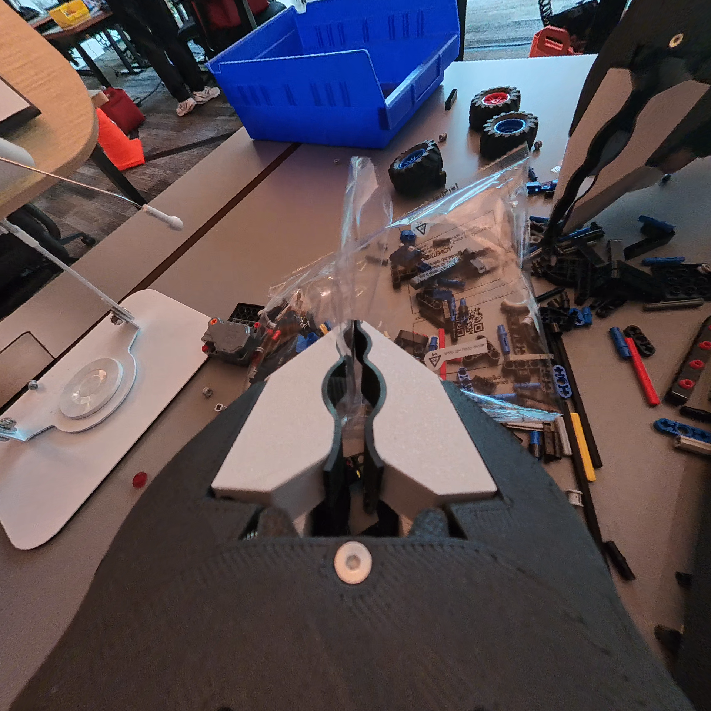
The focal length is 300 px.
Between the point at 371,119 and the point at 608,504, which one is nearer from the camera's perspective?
the point at 608,504

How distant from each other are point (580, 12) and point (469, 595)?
7.774ft

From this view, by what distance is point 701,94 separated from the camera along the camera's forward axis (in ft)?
0.567

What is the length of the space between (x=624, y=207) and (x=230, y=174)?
1.646 ft

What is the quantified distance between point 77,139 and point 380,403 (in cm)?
25.2

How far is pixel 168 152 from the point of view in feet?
8.384

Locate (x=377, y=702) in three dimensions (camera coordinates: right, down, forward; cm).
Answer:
(0.3, 4.3, 3.7)

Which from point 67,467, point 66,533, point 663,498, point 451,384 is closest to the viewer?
point 451,384

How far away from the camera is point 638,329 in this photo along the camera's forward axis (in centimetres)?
20.2

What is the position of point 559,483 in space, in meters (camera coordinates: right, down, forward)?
(0.118, 0.074, 0.173)

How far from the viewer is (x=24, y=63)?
17.5cm

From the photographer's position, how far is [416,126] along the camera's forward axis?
412 millimetres

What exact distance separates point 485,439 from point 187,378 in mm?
270

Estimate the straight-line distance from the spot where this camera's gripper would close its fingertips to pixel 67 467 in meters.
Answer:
0.285

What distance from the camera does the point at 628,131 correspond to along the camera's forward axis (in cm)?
22.4

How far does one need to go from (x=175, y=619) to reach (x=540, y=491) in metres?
0.069

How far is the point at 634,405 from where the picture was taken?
18.4 centimetres

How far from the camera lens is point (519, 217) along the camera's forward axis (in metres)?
0.276

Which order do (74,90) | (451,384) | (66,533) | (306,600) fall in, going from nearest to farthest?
(306,600), (451,384), (74,90), (66,533)

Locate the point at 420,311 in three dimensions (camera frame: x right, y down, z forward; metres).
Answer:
(0.054, -0.037, 0.249)

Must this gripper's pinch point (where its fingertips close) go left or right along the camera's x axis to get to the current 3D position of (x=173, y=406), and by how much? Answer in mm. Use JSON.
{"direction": "left", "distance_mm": 161}

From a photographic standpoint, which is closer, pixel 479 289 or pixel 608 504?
pixel 608 504

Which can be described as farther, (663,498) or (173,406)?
(173,406)

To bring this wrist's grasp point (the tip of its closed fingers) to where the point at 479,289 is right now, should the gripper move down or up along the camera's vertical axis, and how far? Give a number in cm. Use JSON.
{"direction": "up", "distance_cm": 3.8}

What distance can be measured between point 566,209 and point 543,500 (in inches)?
11.06

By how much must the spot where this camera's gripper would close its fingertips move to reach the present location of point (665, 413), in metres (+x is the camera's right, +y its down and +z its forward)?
(0.186, 0.050, 0.027)

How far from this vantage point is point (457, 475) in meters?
0.067
